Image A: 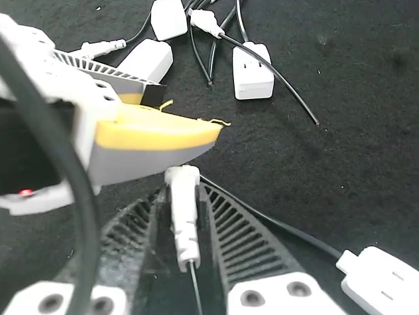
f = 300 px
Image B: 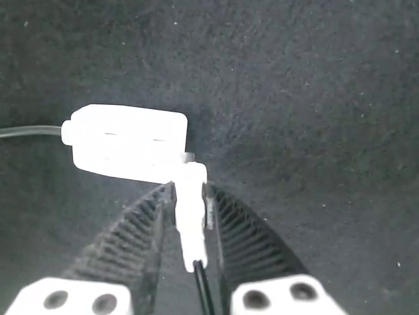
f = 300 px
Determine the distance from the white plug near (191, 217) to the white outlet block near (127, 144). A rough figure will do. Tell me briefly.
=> roughly 4 centimeters
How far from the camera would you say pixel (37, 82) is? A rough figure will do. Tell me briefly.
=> 14 centimeters or so.
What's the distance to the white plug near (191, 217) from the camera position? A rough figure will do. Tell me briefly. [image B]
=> About 12 centimeters from the camera.
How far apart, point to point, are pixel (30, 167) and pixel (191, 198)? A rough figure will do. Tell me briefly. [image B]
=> Around 9 centimeters.
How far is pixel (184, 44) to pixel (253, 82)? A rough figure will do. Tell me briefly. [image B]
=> Around 3 centimeters.
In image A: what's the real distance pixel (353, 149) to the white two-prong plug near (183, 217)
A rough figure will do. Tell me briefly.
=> I get 15 centimeters.
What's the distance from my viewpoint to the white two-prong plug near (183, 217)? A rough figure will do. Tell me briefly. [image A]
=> 12 centimeters from the camera.
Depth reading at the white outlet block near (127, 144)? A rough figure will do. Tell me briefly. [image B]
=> Close to 13 centimeters.
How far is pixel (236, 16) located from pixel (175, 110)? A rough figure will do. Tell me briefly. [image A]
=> My estimate is 13 centimeters.
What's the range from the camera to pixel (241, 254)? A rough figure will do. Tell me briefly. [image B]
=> Approximately 9 centimeters.
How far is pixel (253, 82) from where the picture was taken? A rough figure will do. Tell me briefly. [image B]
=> Roughly 14 centimeters from the viewpoint.
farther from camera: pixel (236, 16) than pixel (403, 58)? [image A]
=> Yes.
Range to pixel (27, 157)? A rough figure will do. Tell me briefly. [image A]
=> Depth: 10 centimeters.
